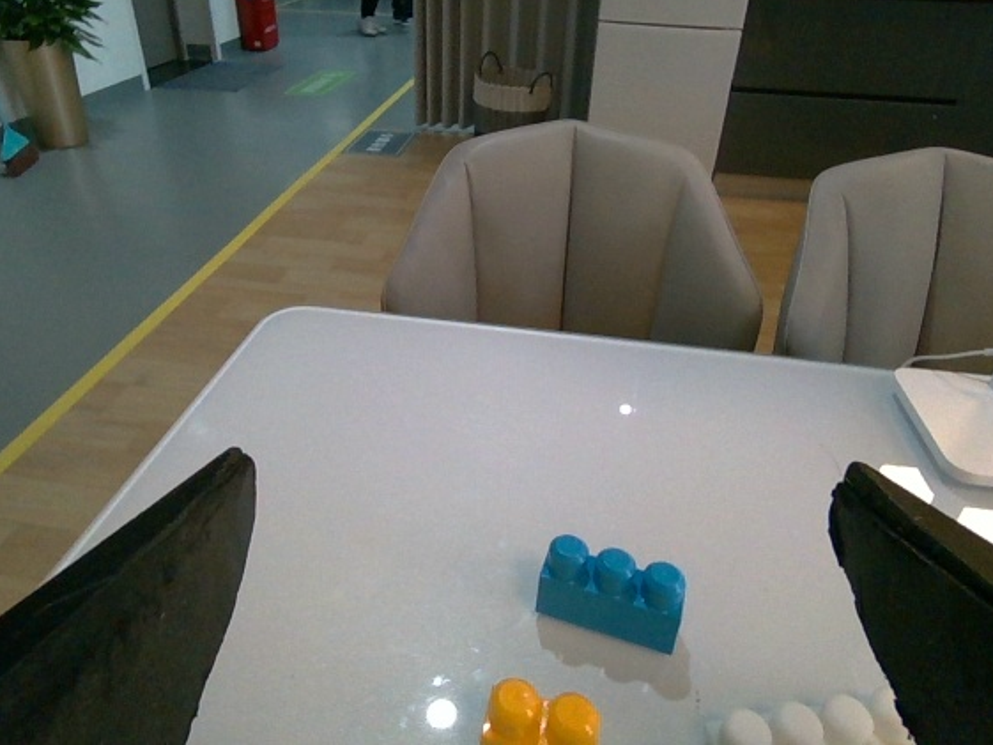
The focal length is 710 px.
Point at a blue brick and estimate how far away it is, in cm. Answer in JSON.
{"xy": [597, 593], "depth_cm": 45.2}
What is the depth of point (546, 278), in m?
0.890
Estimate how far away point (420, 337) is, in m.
0.820
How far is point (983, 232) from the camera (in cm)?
78.4
